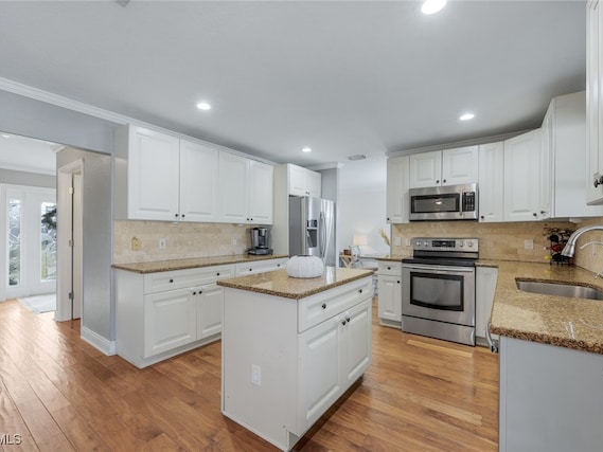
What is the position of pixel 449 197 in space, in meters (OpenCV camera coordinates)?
(1.80, -0.35, 3.66)

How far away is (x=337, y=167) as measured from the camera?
5.06 m

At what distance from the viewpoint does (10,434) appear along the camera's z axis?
1.69m

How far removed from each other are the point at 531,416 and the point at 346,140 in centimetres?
327

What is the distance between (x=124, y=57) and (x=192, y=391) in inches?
96.9

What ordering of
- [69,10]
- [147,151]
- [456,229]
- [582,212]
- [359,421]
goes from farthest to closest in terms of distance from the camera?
1. [456,229]
2. [147,151]
3. [582,212]
4. [359,421]
5. [69,10]

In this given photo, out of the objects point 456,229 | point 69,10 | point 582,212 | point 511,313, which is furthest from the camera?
point 456,229

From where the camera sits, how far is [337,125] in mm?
3225

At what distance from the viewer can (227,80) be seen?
7.33 feet

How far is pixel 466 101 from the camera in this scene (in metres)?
2.67

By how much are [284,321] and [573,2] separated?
2220 millimetres

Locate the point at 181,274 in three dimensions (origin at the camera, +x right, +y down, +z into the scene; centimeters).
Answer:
(-120, 48, 285)

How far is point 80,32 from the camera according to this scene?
1.65m

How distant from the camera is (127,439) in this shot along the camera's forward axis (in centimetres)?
168

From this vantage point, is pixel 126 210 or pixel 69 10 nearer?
pixel 69 10

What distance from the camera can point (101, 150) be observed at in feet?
9.13

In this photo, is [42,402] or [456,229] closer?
[42,402]

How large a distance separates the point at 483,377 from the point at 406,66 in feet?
8.47

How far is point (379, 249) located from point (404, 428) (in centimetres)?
645

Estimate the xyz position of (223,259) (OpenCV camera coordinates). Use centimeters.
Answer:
(-96, 41, 351)

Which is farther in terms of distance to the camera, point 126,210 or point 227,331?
point 126,210

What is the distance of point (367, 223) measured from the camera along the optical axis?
8339 millimetres

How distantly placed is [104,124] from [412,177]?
3.62 m
